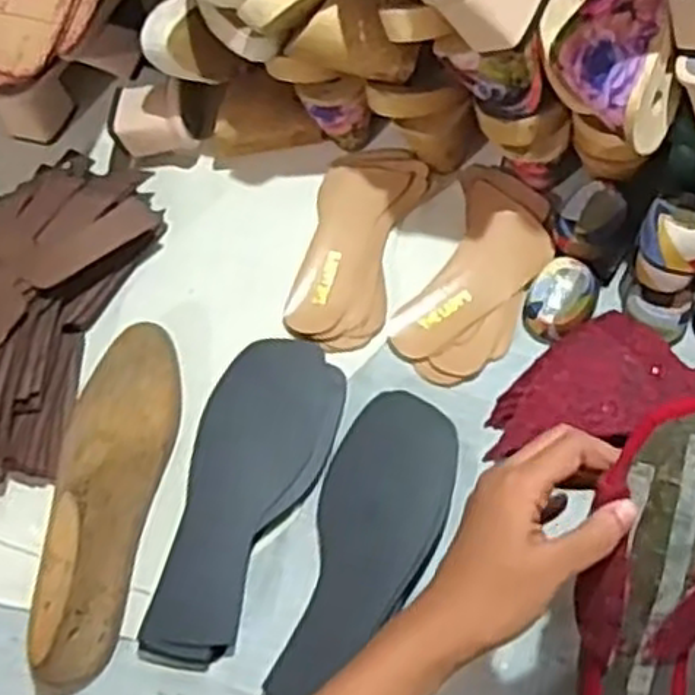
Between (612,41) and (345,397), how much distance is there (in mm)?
321

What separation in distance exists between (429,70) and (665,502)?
14.41 inches

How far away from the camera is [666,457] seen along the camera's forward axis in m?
0.448

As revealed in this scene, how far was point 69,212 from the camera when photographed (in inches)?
29.02

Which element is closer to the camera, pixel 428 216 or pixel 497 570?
pixel 497 570

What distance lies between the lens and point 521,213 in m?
0.736

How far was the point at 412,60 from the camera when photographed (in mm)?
657

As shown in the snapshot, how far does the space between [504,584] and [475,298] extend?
309 millimetres

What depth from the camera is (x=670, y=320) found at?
2.191 ft

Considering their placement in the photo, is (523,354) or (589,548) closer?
(589,548)

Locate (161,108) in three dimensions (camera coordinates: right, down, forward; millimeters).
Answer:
(-153, -201, 759)

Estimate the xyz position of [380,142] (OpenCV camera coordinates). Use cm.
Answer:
(3.0, -18.0, 78.0)

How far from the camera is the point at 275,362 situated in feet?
2.324

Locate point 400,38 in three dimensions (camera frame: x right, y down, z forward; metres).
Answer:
(0.036, -0.209, 0.592)

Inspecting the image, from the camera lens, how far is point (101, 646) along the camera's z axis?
651 millimetres

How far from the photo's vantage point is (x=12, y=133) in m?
0.829

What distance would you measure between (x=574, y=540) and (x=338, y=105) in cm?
39.8

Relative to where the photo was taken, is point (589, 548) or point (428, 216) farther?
point (428, 216)

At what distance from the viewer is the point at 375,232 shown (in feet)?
2.437

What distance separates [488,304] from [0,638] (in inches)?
15.92

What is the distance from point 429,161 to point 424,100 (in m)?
0.071
